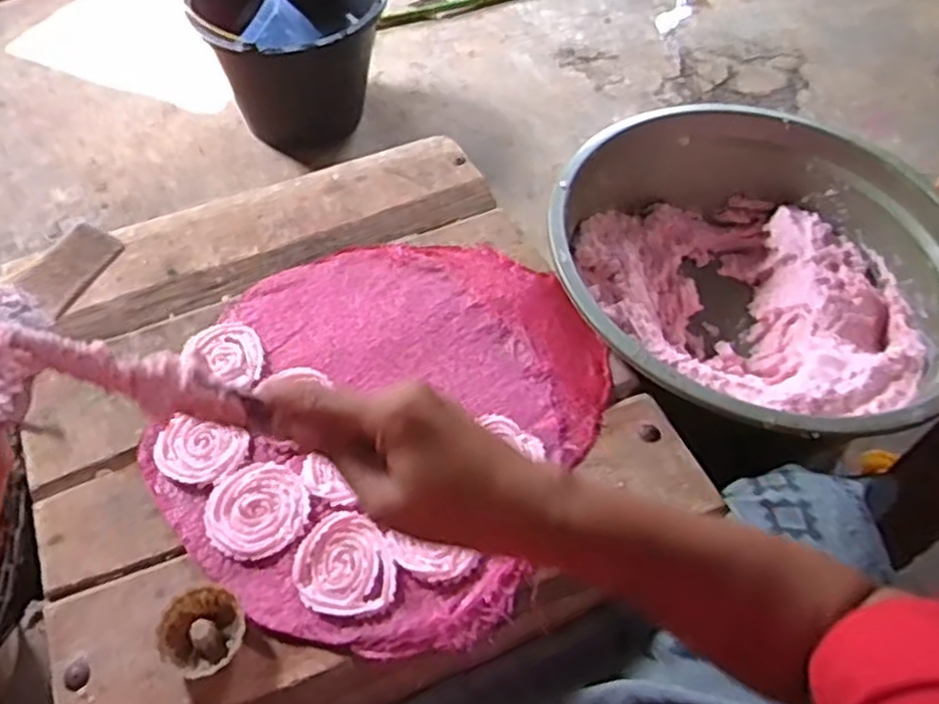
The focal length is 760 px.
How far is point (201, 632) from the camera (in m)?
0.530
